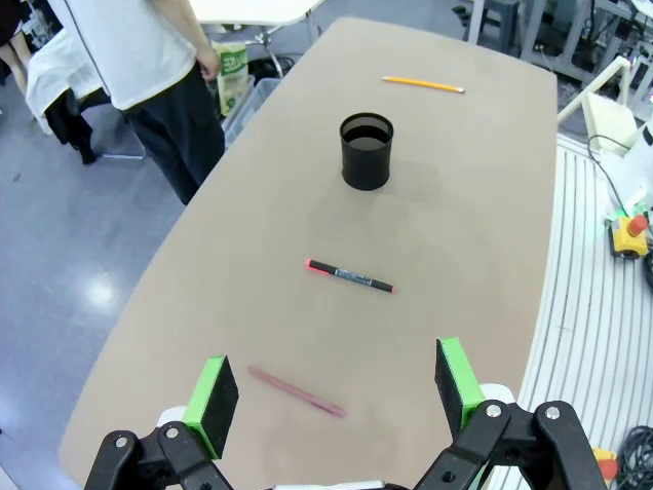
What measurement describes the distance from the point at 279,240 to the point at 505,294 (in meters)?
0.359

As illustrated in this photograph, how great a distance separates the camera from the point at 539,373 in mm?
572

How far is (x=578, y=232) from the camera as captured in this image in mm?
700

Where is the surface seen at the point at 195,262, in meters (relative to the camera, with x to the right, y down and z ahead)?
(-0.211, 0.028, 0.577)

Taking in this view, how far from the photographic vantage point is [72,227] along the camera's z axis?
183.4 centimetres

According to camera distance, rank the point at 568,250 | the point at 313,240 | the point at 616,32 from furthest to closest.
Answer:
the point at 616,32, the point at 568,250, the point at 313,240

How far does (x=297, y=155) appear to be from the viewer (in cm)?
66.4

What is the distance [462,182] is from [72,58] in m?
2.250

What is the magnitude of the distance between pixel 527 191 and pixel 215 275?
553mm

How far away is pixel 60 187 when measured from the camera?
78.80 inches

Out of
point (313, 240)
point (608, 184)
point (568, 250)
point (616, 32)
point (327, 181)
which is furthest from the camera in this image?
point (616, 32)

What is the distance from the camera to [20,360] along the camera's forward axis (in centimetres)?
147.2

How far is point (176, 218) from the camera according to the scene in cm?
178.0

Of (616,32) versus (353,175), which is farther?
(616,32)

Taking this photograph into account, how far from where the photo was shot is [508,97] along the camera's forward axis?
715mm

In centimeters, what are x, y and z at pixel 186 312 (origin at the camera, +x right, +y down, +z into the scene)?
(-21.5, 10.3, 53.7)

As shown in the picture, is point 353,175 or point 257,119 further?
point 257,119

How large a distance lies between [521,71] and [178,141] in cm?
111.8

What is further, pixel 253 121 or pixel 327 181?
pixel 253 121

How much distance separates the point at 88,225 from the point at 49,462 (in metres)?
1.314

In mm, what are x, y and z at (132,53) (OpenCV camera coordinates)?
(-539, -535, 847)

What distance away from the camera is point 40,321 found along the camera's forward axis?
157.3cm

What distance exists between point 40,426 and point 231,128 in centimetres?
182.9
